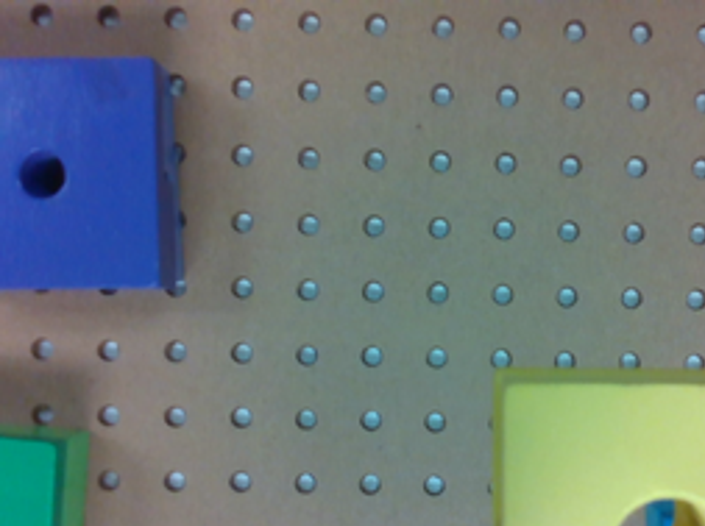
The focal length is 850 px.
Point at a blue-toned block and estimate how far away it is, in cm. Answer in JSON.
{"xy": [87, 176], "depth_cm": 30.0}
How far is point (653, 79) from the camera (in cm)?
33.1
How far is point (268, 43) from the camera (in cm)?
32.8
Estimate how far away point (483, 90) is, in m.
0.330
